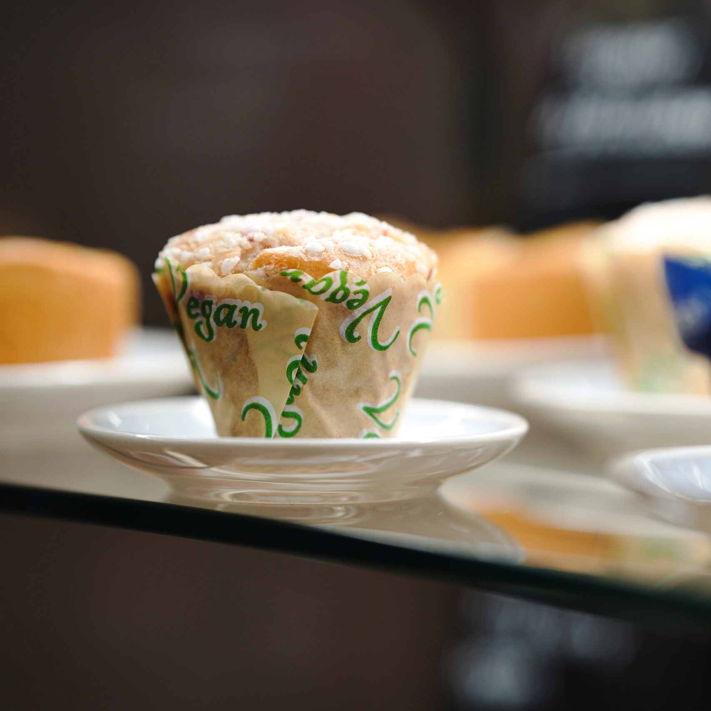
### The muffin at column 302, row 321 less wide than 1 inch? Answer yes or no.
no

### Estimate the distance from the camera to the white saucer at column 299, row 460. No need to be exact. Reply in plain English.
The camera is 15 inches from the white saucer at column 299, row 460.

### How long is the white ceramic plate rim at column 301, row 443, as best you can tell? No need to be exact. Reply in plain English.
Maybe 5 inches.

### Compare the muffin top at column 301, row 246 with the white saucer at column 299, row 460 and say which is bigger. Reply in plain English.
my pick is the white saucer

